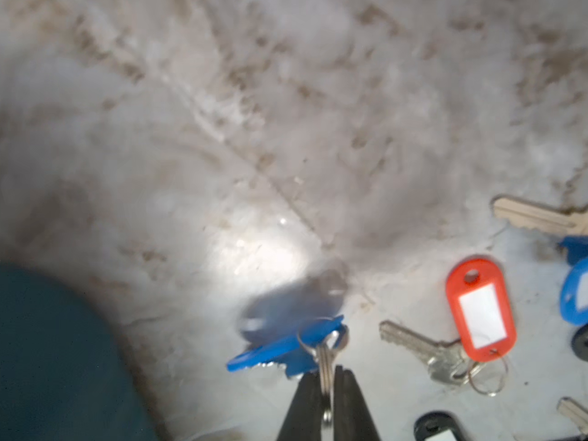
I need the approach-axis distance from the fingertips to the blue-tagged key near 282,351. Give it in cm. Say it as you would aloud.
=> two centimetres
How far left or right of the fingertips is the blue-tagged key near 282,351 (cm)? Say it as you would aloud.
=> two centimetres to the left
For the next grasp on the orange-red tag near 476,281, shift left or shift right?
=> right
